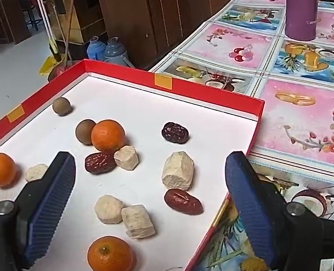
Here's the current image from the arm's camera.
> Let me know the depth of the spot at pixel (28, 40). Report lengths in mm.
3097 mm
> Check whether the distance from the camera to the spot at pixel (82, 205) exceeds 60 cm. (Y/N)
N
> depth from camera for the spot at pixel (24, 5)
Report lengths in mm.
3144 mm
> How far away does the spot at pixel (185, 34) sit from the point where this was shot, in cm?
156.9 cm
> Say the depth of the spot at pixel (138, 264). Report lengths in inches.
7.2 in
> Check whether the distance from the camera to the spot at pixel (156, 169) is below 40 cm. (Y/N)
Y
